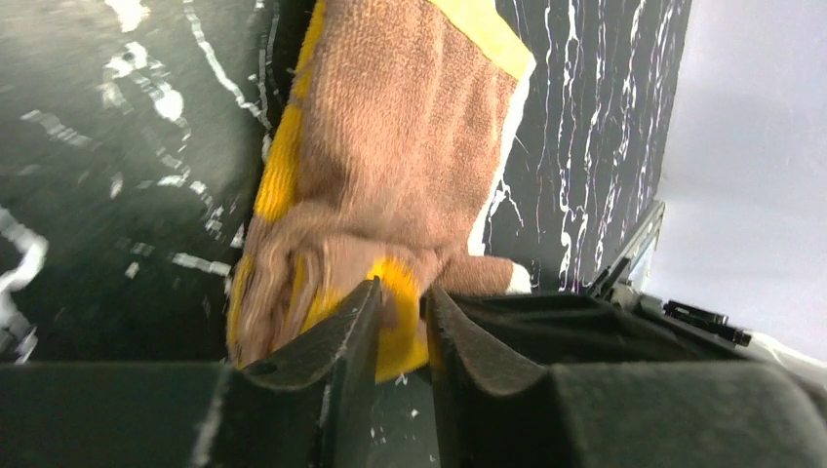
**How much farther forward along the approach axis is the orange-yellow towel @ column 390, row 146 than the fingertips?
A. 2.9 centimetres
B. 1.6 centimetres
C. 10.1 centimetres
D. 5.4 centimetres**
A

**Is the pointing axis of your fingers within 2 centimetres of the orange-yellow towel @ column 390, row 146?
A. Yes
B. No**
B

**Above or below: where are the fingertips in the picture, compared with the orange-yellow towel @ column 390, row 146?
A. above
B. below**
B

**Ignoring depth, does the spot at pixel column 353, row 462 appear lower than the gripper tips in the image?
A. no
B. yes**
B

